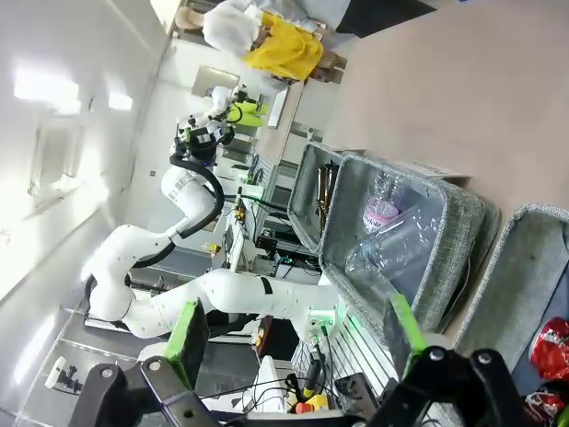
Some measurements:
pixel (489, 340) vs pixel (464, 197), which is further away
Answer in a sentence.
Pixel (464, 197) is further away.
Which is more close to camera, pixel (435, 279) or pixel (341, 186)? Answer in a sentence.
Pixel (435, 279) is closer.
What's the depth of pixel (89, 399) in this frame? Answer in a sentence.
Its depth is about 71 millimeters.
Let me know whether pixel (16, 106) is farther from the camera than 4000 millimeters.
Nope.
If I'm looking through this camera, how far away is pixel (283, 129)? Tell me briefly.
Estimated at 2326 millimeters.
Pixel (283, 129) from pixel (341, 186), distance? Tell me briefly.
Estimated: 1822 millimeters.
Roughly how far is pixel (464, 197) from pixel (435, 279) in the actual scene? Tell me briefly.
About 101 millimeters apart.
